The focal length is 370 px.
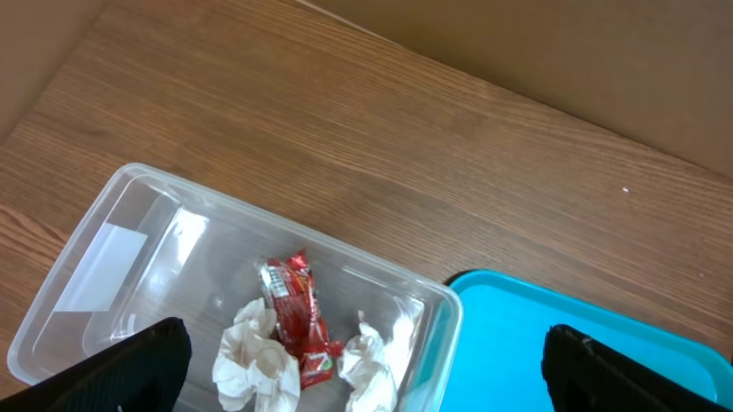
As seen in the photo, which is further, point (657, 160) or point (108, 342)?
point (657, 160)

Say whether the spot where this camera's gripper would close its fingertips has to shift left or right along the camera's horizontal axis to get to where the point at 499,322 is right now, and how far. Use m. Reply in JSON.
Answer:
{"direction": "right", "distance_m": 0.139}

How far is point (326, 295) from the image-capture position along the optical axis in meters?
0.392

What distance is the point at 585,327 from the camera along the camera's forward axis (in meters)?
0.386

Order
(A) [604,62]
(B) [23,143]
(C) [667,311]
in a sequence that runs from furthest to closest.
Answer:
1. (B) [23,143]
2. (C) [667,311]
3. (A) [604,62]

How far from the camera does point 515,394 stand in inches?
14.58

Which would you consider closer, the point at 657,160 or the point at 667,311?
the point at 667,311

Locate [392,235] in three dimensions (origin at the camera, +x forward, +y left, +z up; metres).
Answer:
(0.413, -0.027, -0.031)

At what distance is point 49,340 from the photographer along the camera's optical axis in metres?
0.300

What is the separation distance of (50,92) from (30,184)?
12.0 centimetres

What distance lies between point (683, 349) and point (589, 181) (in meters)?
0.195

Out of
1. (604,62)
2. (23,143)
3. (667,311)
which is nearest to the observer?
(604,62)

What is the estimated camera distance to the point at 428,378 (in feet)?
1.119

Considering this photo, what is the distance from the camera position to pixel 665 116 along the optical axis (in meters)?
0.390

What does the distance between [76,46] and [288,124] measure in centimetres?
29.7

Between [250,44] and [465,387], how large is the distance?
1.554ft

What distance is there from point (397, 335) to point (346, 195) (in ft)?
0.531

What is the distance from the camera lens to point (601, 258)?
16.04 inches

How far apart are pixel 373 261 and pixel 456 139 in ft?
0.702

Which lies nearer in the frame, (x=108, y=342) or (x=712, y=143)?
(x=108, y=342)

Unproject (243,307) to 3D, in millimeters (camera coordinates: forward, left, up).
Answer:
(386, 130, -104)

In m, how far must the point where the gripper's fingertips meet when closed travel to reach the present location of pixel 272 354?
0.248

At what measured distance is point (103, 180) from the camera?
42.6 cm

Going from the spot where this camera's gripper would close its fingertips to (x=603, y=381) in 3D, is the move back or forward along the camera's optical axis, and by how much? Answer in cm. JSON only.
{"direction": "back", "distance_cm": 2.3}

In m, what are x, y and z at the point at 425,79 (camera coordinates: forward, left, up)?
(0.463, -0.072, 0.159)

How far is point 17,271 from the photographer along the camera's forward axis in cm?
39.9

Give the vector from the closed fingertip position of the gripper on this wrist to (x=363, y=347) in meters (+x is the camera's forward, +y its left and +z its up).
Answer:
(0.239, 0.003, -0.092)
